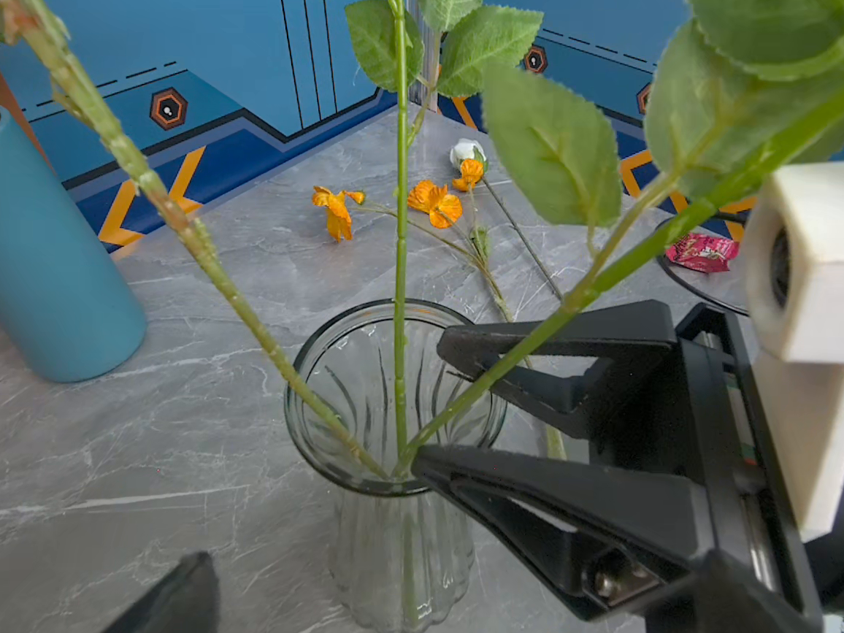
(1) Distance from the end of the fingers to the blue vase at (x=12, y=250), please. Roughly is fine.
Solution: 427 millimeters from the fingertips.
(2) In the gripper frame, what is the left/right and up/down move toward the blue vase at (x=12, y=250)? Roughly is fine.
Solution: It's 321 millimeters left and 44 millimeters down.
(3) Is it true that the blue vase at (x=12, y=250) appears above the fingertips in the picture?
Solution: Yes.
